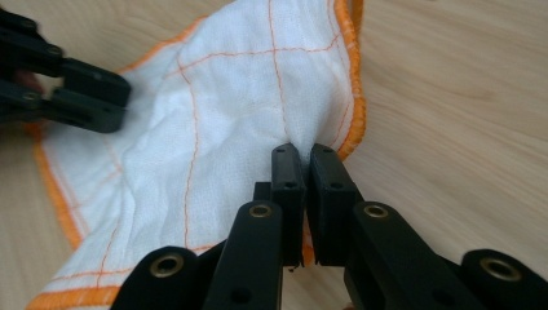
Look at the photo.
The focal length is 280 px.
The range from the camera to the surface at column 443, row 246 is 12.6 centimeters.
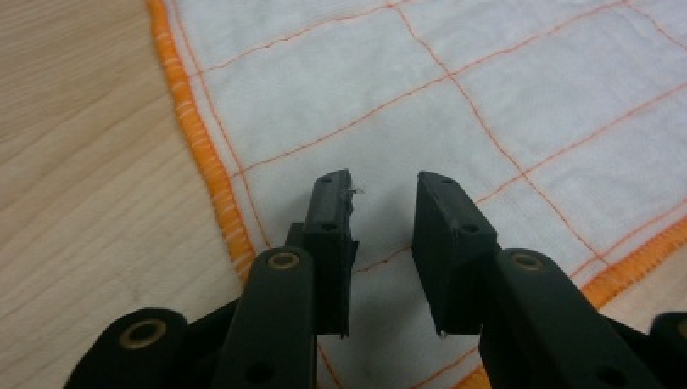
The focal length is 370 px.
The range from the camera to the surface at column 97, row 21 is 14.6 centimeters.
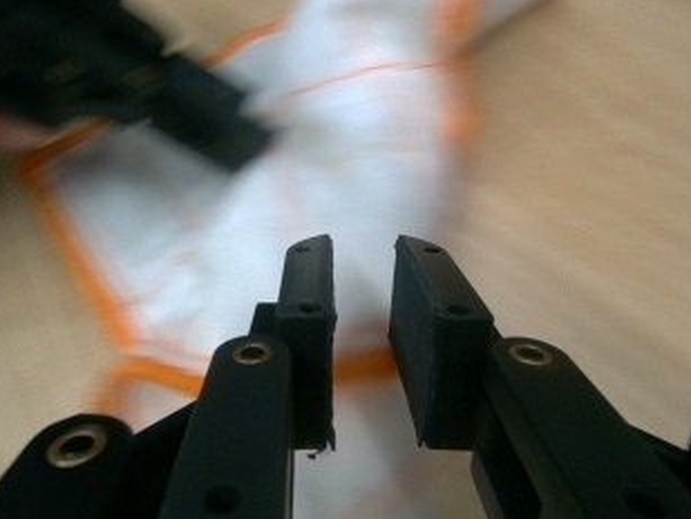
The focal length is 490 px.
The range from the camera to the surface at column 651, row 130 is 18.3 centimeters.
